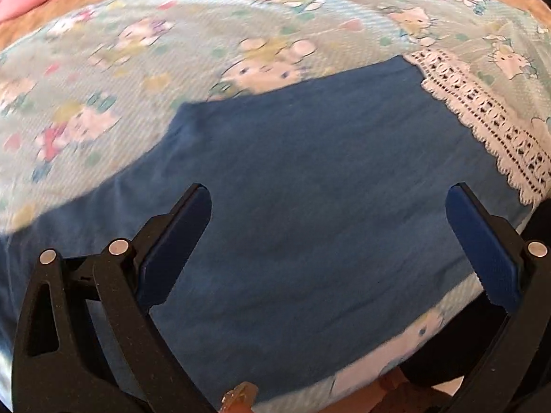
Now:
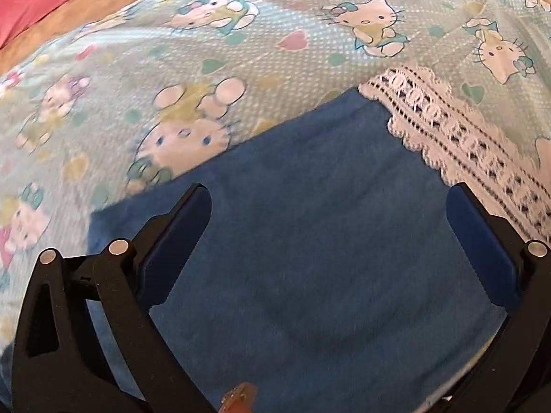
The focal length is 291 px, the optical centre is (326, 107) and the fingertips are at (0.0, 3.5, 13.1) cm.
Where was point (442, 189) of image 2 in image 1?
[458, 127]
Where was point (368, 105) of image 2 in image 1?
[409, 68]
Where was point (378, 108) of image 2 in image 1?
[416, 71]
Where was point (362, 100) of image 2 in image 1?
[405, 64]
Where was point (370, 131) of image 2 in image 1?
[409, 85]
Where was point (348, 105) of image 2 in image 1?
[394, 66]
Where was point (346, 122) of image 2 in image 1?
[393, 76]
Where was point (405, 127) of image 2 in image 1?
[434, 87]
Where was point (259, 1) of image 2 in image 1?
out of view
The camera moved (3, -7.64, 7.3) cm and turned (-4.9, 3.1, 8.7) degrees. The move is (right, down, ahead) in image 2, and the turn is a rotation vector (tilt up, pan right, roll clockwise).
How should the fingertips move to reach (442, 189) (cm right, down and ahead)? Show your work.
Same point in image 1: (458, 127)
Lens distortion: large, but it has little effect on this depth
With the camera's turn undone = (458, 127) rotated by (4.9, -3.1, -8.7) degrees = (439, 83)
Shift in y = 83 − 189 = -106 px
Pixels from centre = 83 − 107 = -24 px
Depth = (focal length × move down − pixels from centre × move ahead) ÷ shift = (291 × (-7.64) − (-24) × 7.3) ÷ (-106) = (-2223.24 − (-175.2)) ÷ (-106) = -2048.04 ÷ (-106) = 19.3 cm
Right of the camera ≈ 8.3 cm
Down from the camera ≈ 5.9 cm
From the fingertips = (right, down, depth) − fingertips = (8.3, 5.9, 19.3) − (0.0, 3.5, 13.1) = (8.3, 2.4, 6.2) cm
Between the fingers? no
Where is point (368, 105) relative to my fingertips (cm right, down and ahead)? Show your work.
Same point in image 1: (409, 68)
Lens distortion: small
With the camera's turn undone = (409, 68) rotated by (4.9, -3.1, -8.7) degrees = (385, 32)
Shift in y = 32 − 105 = -73 px
Pixels from centre = 32 − 107 = -75 px
Depth = (focal length × move down − pixels from centre × move ahead) ÷ shift = (291 × (-7.64) − (-75) × 7.3) ÷ (-73) = (-2223.24 − (-547.5)) ÷ (-73) = -1675.74 ÷ (-73) = 23.0 cm
Right of the camera = (x − centre x) × depth ÷ focal length = (368 − 326) × 23.0 ÷ 291 = 3.3 cm
Down from the camera = (y − centre y) × depth ÷ focal length = (105 − 107) × 23.0 ÷ 291 = -0.2 cm
From the fingertips = (right, down, depth) − fingertips = (3.3, -0.2, 23.0) − (0.0, 3.5, 13.1) = (3.3, -3.7, 9.9) cm
Between the fingers? no
